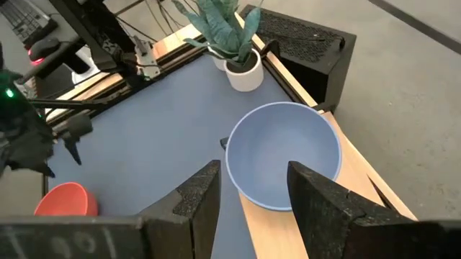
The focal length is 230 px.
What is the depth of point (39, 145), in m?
0.403
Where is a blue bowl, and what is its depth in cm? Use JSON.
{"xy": [282, 133], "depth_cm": 35.3}
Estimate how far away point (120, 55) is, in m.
0.675
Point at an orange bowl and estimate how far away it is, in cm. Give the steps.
Location: (69, 201)
Opposite edges: (42, 198), (94, 198)
Size in pixels = 94 − 42 = 52 px
Physical size ≈ 13.2 cm
Distance from the camera = focal length × physical size ÷ size in pixels = 230 × 13.2 ÷ 52 = 58.4 cm
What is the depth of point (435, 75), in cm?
143.4
